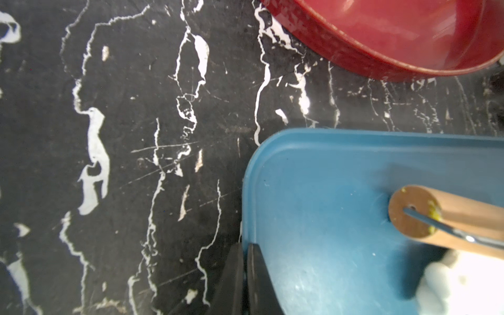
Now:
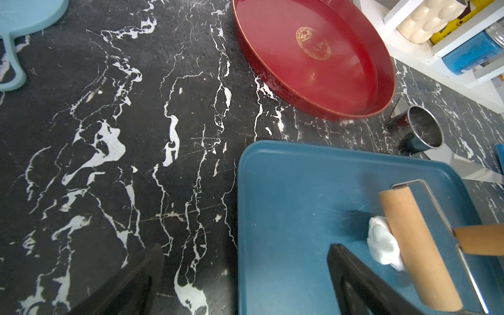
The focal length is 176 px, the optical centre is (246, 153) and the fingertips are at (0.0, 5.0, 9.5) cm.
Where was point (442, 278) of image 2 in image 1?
out of view
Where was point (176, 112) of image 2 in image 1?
[99, 100]
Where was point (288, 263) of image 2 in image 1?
out of view
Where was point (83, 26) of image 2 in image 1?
out of view
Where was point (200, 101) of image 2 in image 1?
[146, 72]
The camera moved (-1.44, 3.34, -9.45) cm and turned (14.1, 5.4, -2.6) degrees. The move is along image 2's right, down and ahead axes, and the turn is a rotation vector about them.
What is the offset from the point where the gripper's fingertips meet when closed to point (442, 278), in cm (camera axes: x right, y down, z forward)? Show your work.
Match in image 1: out of view, so can't triangulate
Estimated depth ~ 15.6 cm
Right of the camera ~ 17.4 cm
Down from the camera ~ 10.3 cm
From the fingertips = (right, down, depth) - fingertips = (17.4, 10.3, 15.6) - (0.0, 5.0, 9.5) = (17.4, 5.3, 6.1) cm
If I closed now, would that point be between the fingertips? no
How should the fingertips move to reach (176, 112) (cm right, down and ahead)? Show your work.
Match in image 1: (99, 100)
Lens distortion: small
With the camera's turn undone = (99, 100) rotated by (-14.1, -5.4, 2.6) degrees = (79, 135)
Parallax in x = 79 - 176 = -97 px
Pixels from centre = 79 - 246 = -167 px
Depth = (focal length * move right - pixels from centre * move ahead) / parallax = (176 * (-1.44) - (-167) * (-9.45)) / (-97) = (-253.44 - 1578.15) / (-97) = -1831.59 / (-97) = 18.9 cm
Right of the camera ~ -7.5 cm
Down from the camera ~ -4.1 cm
From the fingertips = (right, down, depth) - fingertips = (-7.5, -4.1, 18.9) - (0.0, 5.0, 9.5) = (-7.5, -9.1, 9.4) cm
If I closed now, would that point be between the fingertips? no
